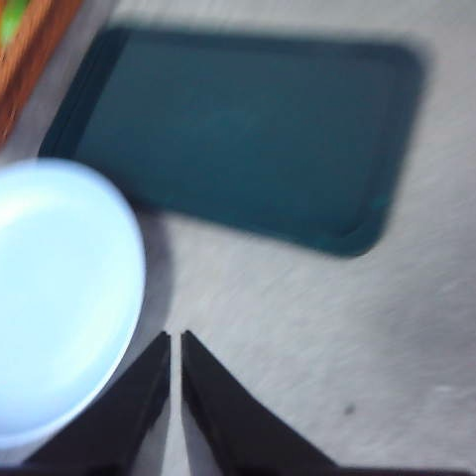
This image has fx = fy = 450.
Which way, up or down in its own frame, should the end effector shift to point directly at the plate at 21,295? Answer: down
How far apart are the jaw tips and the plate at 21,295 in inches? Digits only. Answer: 10
